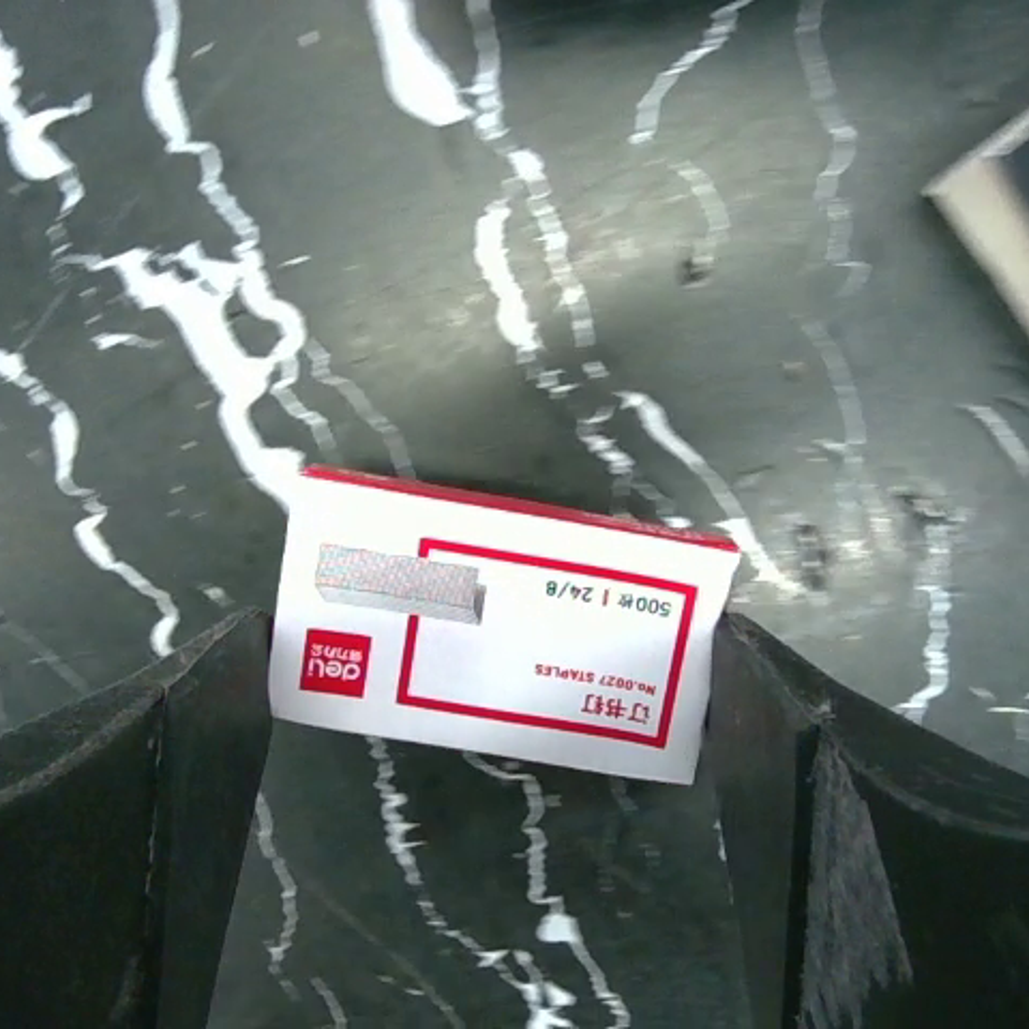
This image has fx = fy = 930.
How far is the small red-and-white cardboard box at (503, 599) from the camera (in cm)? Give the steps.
Real span ~ 4.1 cm
Edge pixels: (478, 751), (520, 500)
Apparent span = sqrt((520 - 478)**2 + (751 - 500)**2) = 254 px
Distance = focal length * real span / apparent span = 930 * 4.1 / 254 = 15.0 cm
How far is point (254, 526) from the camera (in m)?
0.18
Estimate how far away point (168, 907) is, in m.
0.10
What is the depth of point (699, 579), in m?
0.15
